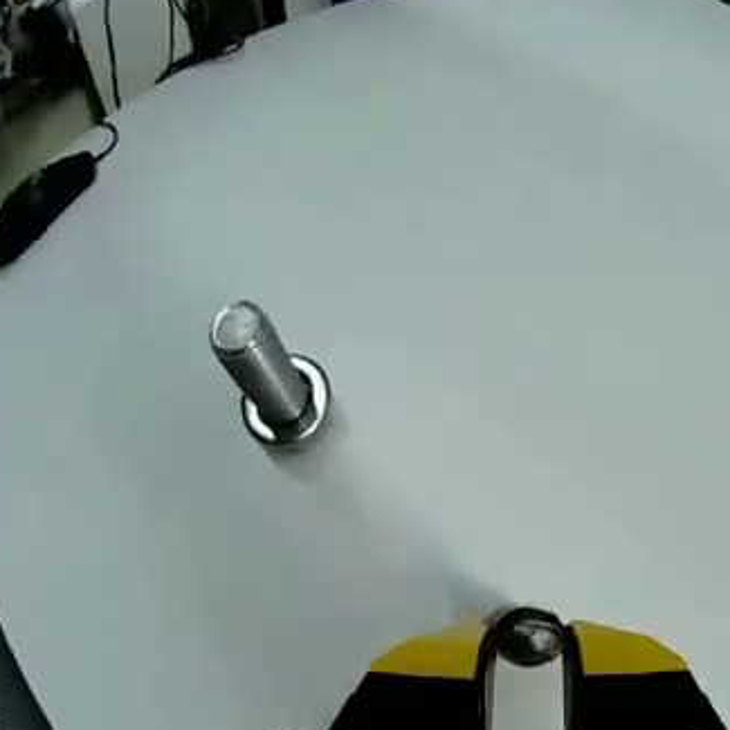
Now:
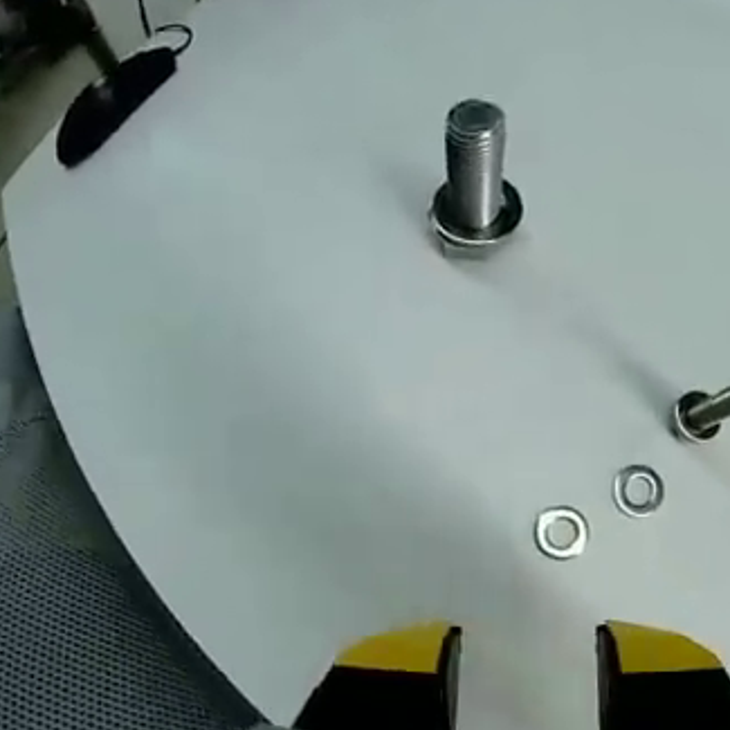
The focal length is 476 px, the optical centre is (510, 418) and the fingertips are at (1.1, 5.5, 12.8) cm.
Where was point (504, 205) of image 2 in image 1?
[306, 401]
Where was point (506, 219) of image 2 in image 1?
[309, 414]
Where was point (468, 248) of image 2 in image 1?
[277, 444]
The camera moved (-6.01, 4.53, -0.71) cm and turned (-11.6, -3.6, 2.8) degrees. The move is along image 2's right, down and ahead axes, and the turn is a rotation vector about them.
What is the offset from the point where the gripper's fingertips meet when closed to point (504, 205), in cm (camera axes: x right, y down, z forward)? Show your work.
Match in image 1: (306, 401)
Lens distortion: large, but it has little effect on this depth
With the camera's turn undone = (306, 401) rotated by (11.6, 3.6, -2.8) degrees = (333, 314)
Shift in x = 333 − 504 = -171 px
Pixels from centre = 333 − 510 = -177 px
Depth = (focal length × move right − pixels from centre × move ahead) / shift = (476 × (-6.01) − (-177) × (-0.71)) / (-171) = (-2860.76 − 125.67) / (-171) = -2986.43 / (-171) = 17.5 cm
Right of the camera ≈ -0.2 cm
Down from the camera ≈ -8.4 cm
From the fingertips = (right, down, depth) − fingertips = (-0.2, -8.4, 17.5) − (1.1, 5.5, 12.8) = (-1.3, -13.9, 4.7) cm
If I closed now, would that point be between the fingertips? no
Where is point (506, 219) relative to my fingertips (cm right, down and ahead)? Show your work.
Match in image 1: (309, 414)
Lens distortion: small
With the camera's turn undone = (309, 414) rotated by (11.6, 3.6, -2.8) degrees = (337, 327)
Shift in x = 337 − 506 = -169 px
Pixels from centre = 337 − 510 = -173 px
Depth = (focal length × move right − pixels from centre × move ahead) / shift = (476 × (-6.01) − (-173) × (-0.71)) / (-169) = (-2860.76 − 122.83) / (-169) = -2983.59 / (-169) = 17.7 cm
Right of the camera ≈ -0.1 cm
Down from the camera ≈ -7.9 cm
From the fingertips = (right, down, depth) − fingertips = (-0.1, -7.9, 17.7) − (1.1, 5.5, 12.8) = (-1.2, -13.4, 4.9) cm
If I closed now, would that point be between the fingertips? no
